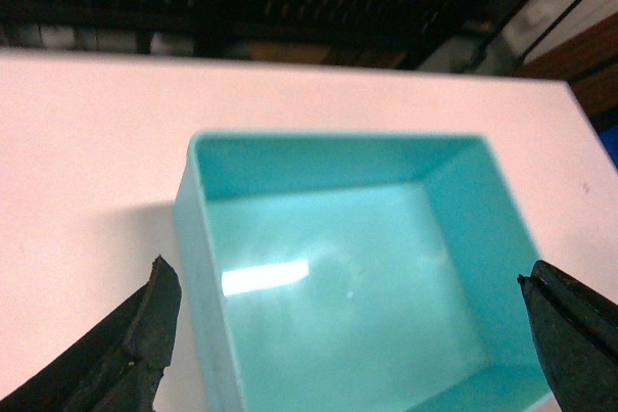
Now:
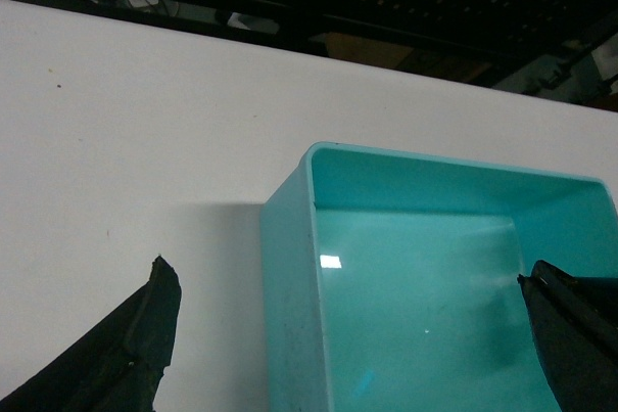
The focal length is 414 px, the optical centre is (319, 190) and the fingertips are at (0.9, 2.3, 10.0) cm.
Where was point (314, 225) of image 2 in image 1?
[206, 217]
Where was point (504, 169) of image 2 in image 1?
[392, 138]
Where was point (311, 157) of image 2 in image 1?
[193, 149]
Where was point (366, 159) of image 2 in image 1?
[252, 144]
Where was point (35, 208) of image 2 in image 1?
out of view
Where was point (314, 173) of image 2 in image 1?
[201, 164]
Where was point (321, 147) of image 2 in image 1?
[201, 137]
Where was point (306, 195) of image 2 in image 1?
[197, 188]
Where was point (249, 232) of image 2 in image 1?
[165, 229]
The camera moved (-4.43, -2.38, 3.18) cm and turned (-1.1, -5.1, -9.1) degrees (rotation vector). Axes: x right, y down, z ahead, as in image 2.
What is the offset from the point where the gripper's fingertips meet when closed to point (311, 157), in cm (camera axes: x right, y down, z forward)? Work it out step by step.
In image 1: (193, 149)
Lens distortion: small
With the camera's turn undone = (193, 149) rotated by (1.1, 5.1, 9.1) degrees = (240, 126)
Shift in x = 240 − 311 = -71 px
Pixels from centre = 240 − 319 = -79 px
Depth = (focal length × move right − pixels from centre × move ahead) / shift = (414 × (-4.43) − (-79) × 3.18) / (-71) = (-1834.02 − (-251.22)) / (-71) = -1582.8 / (-71) = 22.3 cm
Right of the camera = (x − centre x) × depth / focal length = (311 − 319) × 22.3 / 414 = -0.4 cm
Down from the camera = (y − centre y) × depth / focal length = (157 − 190) × 22.3 / 414 = -1.8 cm
Offset = (right, down, depth) − fingertips = (-0.4, -1.8, 22.3) − (0.9, 2.3, 10.0) = (-1.3, -4.1, 12.3) cm
Would closing now pinch that exact spot? no
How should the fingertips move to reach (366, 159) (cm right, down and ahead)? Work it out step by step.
In image 1: (252, 144)
Lens distortion: small
With the camera's turn undone = (252, 144) rotated by (1.1, 5.1, 9.1) degrees = (298, 129)
Shift in x = 298 − 366 = -68 px
Pixels from centre = 298 − 319 = -21 px
Depth = (focal length × move right − pixels from centre × move ahead) / shift = (414 × (-4.43) − (-21) × 3.18) / (-68) = (-1834.02 − (-66.78)) / (-68) = -1767.24 / (-68) = 26.0 cm
Right of the camera = (x − centre x) × depth / focal length = (366 − 319) × 26.0 / 414 = 3.0 cm
Down from the camera = (y − centre y) × depth / focal length = (159 − 190) × 26.0 / 414 = -1.9 cm
Offset = (right, down, depth) − fingertips = (3.0, -1.9, 26.0) − (0.9, 2.3, 10.0) = (2.1, -4.2, 16.0) cm
Would closing now pinch that exact spot? no
